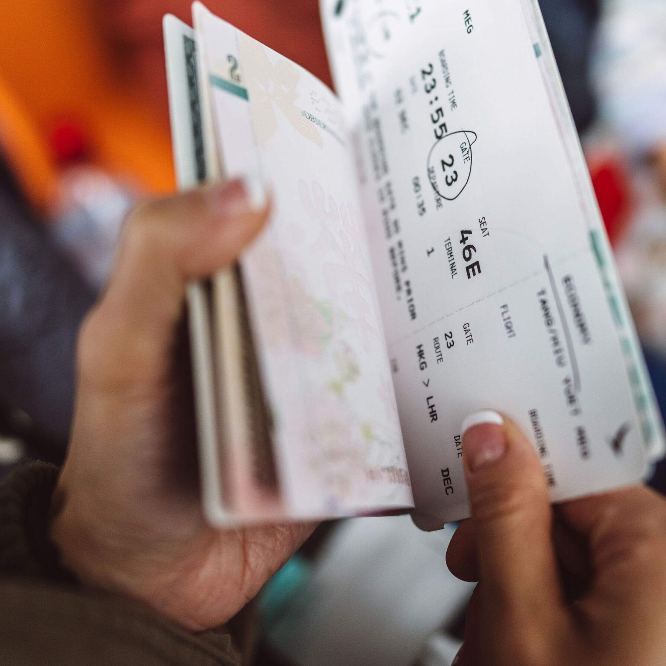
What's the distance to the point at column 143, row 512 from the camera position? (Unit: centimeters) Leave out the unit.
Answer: 16.3
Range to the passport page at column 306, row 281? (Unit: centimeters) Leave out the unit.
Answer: 15.3
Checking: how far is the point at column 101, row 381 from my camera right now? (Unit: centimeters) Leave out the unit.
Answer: 15.5
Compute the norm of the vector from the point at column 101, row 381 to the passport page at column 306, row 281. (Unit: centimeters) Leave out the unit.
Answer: 5.3
